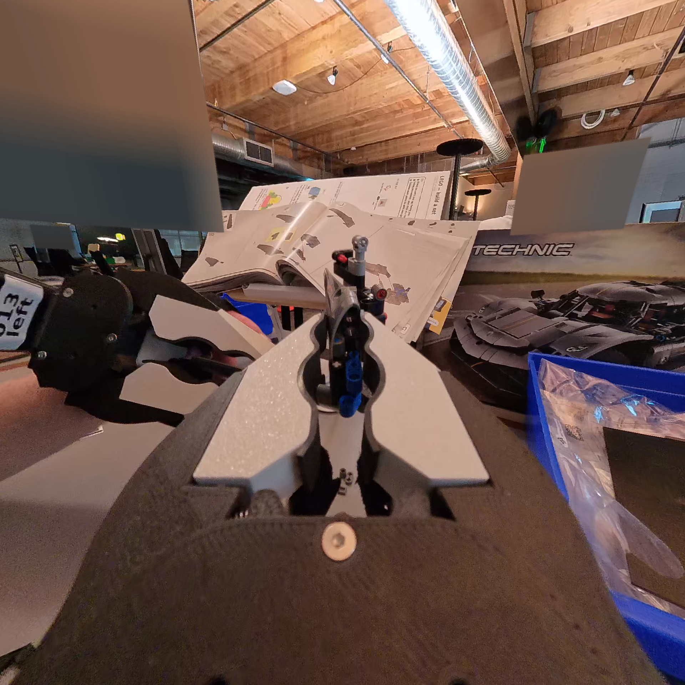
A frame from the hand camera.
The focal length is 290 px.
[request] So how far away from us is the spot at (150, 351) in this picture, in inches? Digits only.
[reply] 7.4
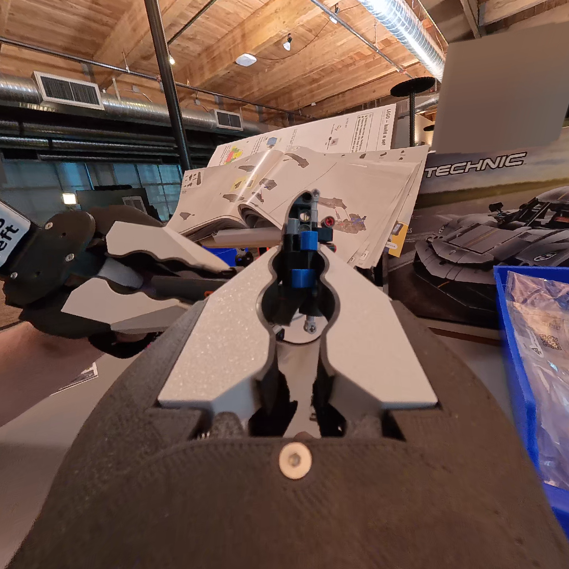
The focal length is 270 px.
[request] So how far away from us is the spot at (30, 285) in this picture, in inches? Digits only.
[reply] 7.3
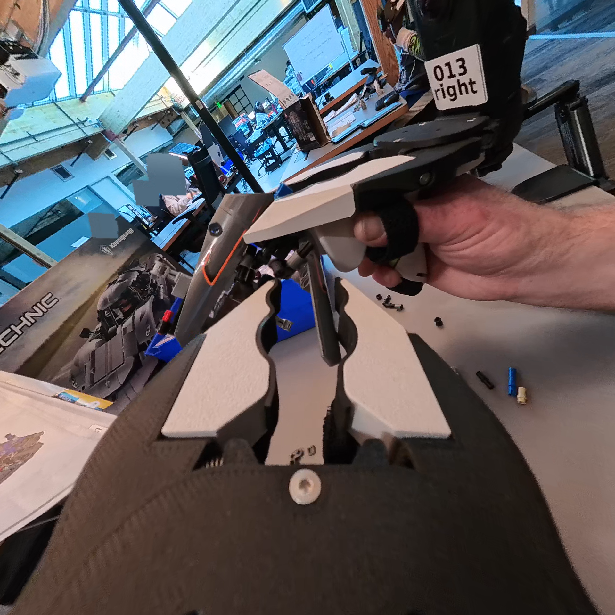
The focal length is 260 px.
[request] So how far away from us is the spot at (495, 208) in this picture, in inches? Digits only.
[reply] 6.0
